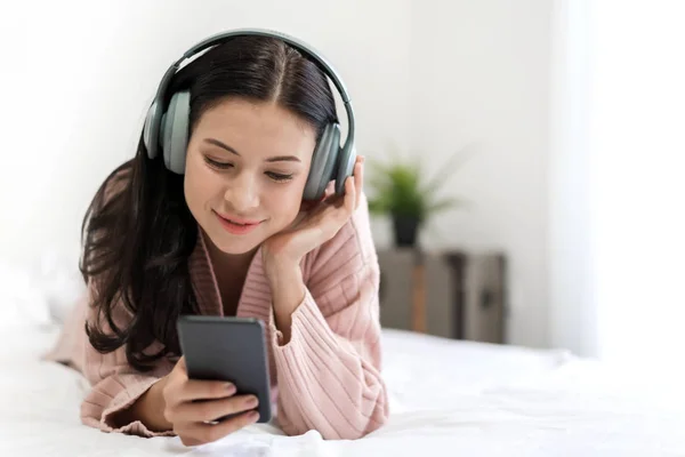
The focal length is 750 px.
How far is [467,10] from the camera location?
2.67 metres

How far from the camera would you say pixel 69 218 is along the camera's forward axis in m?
1.68

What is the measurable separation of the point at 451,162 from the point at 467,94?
25 centimetres

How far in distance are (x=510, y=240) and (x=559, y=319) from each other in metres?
0.41

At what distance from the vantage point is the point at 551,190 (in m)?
2.23

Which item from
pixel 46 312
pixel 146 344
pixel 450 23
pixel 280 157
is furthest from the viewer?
pixel 450 23

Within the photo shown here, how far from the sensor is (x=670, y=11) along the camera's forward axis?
1.81 m

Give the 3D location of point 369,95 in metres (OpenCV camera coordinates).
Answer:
(0.09, -0.46, 2.58)

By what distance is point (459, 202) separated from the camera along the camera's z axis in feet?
8.67

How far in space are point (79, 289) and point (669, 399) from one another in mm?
1236

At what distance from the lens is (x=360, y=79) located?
2494mm

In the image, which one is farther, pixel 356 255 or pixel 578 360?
pixel 578 360

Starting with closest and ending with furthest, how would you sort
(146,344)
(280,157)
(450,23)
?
(280,157)
(146,344)
(450,23)

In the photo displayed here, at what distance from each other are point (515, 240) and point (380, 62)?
2.53 ft

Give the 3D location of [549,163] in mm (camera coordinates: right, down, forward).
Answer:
(632, -197, 2273)

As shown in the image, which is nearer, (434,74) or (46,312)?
(46,312)

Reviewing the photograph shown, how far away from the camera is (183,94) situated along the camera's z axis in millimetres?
811

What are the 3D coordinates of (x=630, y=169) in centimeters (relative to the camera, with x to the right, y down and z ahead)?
(74, -15, 192)

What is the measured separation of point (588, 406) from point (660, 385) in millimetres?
211

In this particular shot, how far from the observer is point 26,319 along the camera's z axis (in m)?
1.61

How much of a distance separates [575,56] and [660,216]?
1.81 feet

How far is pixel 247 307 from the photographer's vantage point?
3.29ft

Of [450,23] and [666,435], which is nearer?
[666,435]
